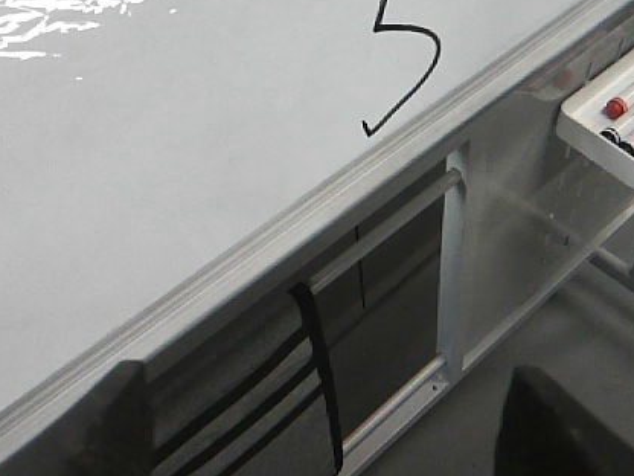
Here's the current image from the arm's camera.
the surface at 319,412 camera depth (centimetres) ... 55.0
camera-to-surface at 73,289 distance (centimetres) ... 30.5
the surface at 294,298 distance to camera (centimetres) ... 45.1
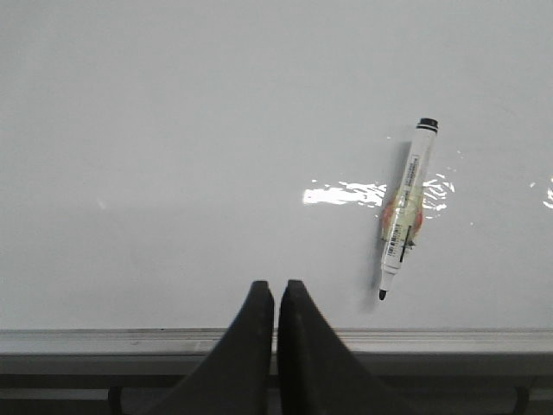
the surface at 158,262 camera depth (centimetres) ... 33.2
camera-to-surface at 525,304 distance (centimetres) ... 33.3
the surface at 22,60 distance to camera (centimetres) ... 34.2
